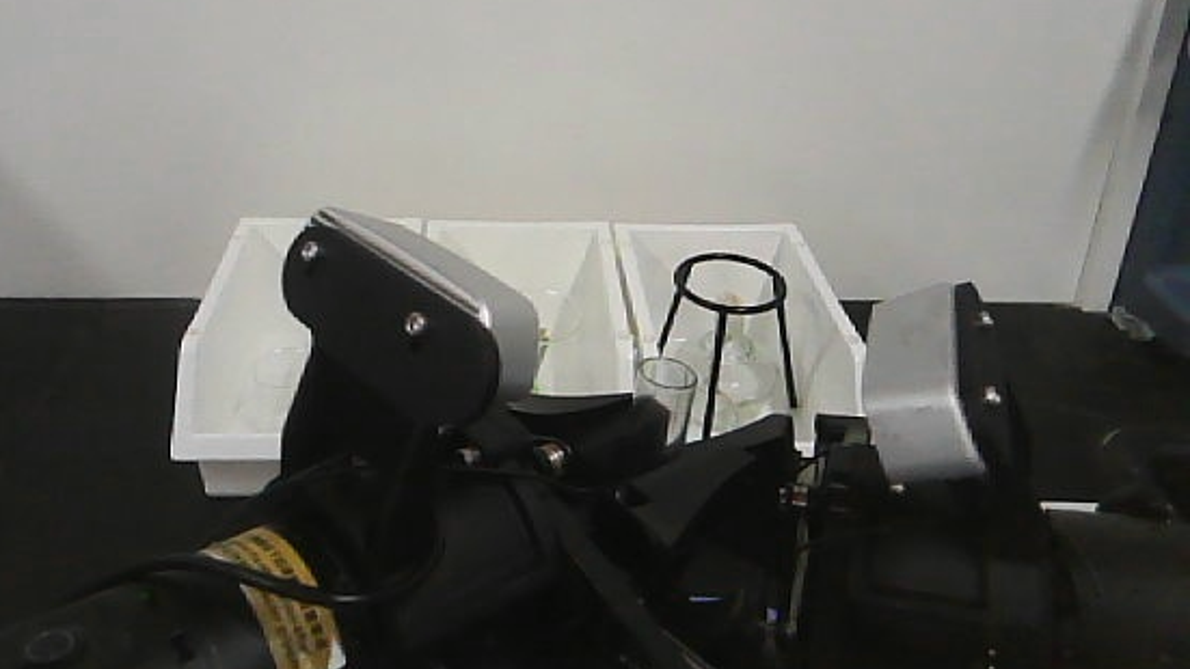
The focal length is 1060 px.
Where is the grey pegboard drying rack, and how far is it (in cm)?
(1139, 132), 90.8 cm
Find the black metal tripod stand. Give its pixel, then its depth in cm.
(681, 285), 89.9 cm
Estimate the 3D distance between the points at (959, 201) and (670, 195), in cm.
26.4
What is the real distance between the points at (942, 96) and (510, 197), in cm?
38.6
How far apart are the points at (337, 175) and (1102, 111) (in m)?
0.668
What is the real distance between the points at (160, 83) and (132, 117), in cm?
4.6
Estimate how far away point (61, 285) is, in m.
0.997
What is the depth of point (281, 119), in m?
0.922
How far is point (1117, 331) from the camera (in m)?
0.943
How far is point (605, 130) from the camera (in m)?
0.928
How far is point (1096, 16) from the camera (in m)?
0.882
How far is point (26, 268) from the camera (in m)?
0.996
